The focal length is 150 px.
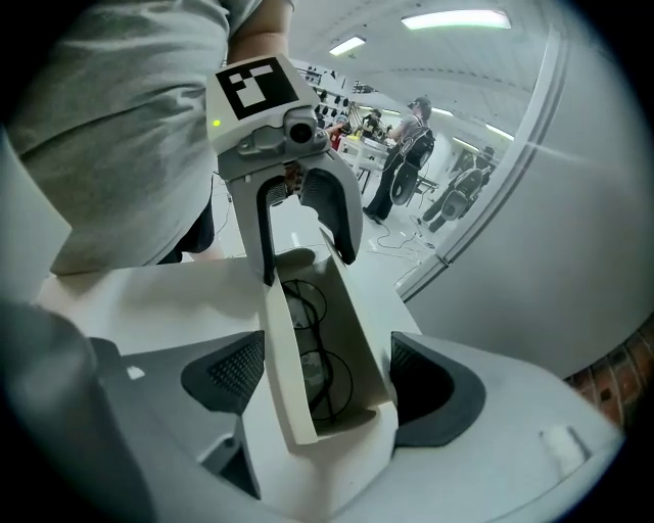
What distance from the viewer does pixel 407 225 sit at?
7.247 feet

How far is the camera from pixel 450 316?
39.3cm

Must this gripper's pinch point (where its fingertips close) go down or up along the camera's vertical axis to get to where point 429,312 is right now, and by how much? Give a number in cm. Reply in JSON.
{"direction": "down", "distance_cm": 13.6}

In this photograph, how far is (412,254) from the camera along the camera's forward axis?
1.69 meters

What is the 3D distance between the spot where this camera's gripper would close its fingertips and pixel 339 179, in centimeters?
12.6

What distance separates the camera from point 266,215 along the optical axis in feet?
0.39

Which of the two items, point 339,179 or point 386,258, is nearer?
point 339,179

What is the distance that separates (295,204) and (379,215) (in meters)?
1.11

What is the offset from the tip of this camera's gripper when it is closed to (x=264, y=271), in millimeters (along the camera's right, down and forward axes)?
(-42, -43, 11)

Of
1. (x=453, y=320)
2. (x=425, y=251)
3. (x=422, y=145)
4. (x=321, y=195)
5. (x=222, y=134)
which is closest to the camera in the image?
(x=222, y=134)

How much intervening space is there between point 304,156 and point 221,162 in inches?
2.79

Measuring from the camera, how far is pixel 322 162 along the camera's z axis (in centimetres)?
12.3

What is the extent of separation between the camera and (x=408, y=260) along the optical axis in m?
1.58

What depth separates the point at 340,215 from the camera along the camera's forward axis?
0.14 meters

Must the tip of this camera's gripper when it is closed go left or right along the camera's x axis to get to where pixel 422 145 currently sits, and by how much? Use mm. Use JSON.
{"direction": "right", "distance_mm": 1000}

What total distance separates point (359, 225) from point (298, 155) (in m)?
0.08

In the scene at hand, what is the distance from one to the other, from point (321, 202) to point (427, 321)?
562mm

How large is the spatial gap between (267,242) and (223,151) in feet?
0.29

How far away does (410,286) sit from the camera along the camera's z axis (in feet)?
1.74

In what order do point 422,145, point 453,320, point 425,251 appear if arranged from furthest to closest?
point 425,251 > point 422,145 > point 453,320

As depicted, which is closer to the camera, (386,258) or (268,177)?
(268,177)

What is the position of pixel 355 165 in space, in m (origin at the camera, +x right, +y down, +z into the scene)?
(0.353, -1.116, 1.678)

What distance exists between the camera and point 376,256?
1.48 meters

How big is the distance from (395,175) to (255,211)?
1755mm

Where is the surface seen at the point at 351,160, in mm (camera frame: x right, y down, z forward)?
(325, -1263, 1784)

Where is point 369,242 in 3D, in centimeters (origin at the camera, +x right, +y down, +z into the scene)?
(46.8, -17.0, 161.3)

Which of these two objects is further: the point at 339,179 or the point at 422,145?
the point at 422,145
